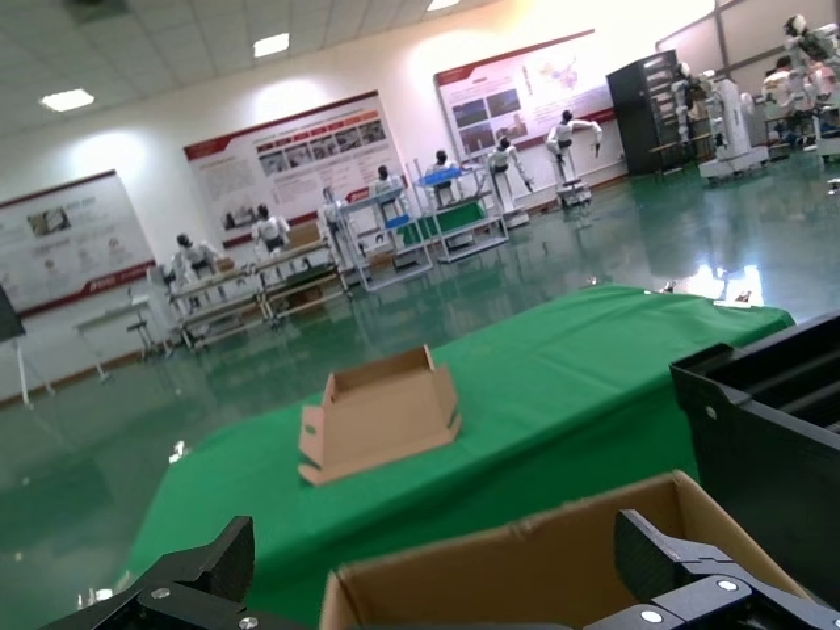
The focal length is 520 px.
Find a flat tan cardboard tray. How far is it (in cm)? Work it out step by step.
Location: (381, 420)
Edge pixels: (300, 437), (454, 388)
Size in pixels = √((454 − 300)² + (437 − 388)²) = 162 px
Real size ≈ 29.5 cm
Distance from the camera = focal length × real size / size in pixels = 520 × 29.5 / 162 = 94.7 cm
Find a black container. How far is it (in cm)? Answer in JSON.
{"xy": [768, 414], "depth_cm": 38.0}
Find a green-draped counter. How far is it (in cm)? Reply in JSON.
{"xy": [578, 361], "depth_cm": 98.7}
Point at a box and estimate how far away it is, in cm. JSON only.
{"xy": [525, 571], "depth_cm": 35.1}
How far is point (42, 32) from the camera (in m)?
5.200
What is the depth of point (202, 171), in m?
7.893
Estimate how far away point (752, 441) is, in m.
0.402
